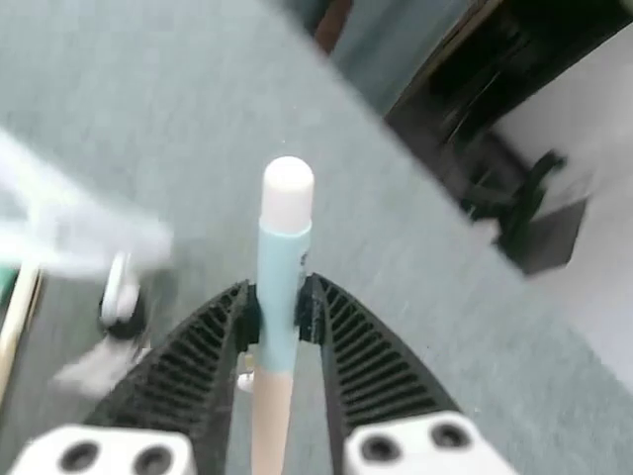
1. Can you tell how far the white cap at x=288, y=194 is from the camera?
approximately 113 mm
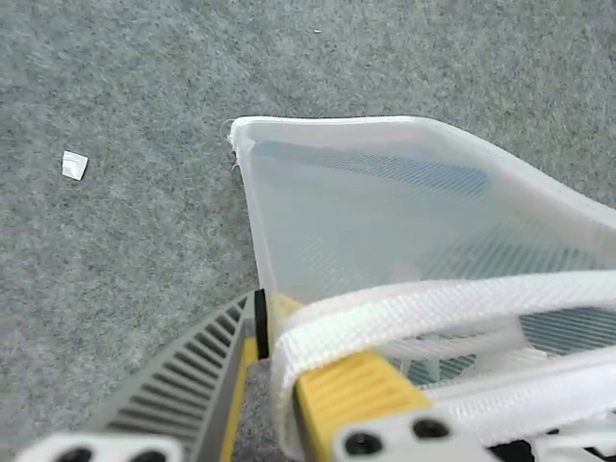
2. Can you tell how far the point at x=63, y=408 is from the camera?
approximately 246 mm
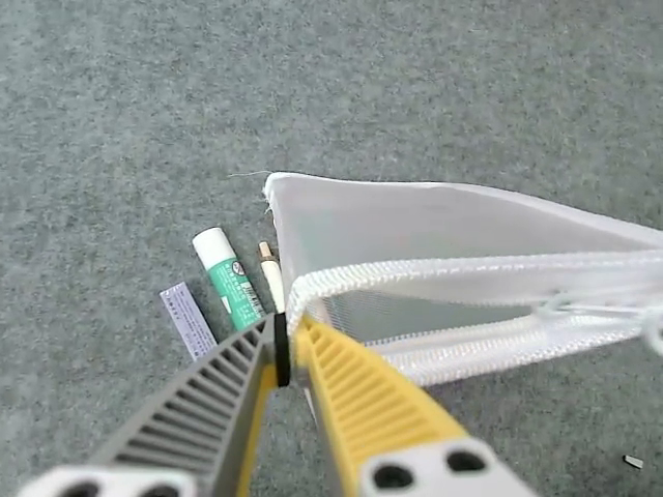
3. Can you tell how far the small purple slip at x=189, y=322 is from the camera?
approximately 265 mm
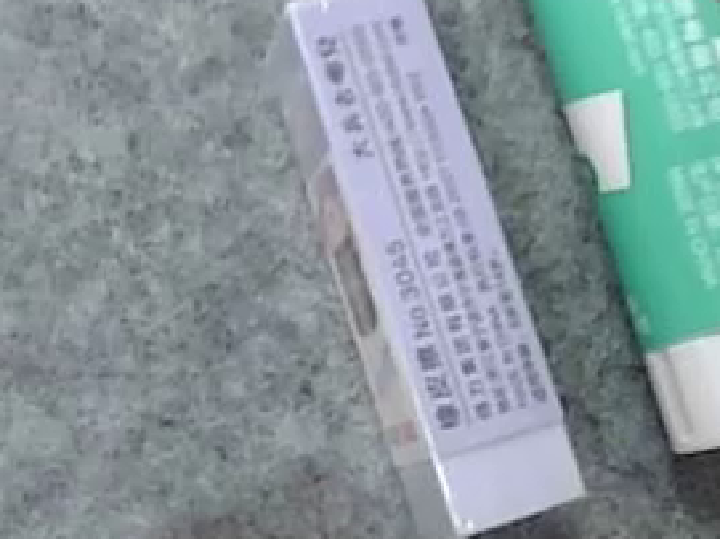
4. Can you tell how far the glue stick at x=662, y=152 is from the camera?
approximately 133 mm
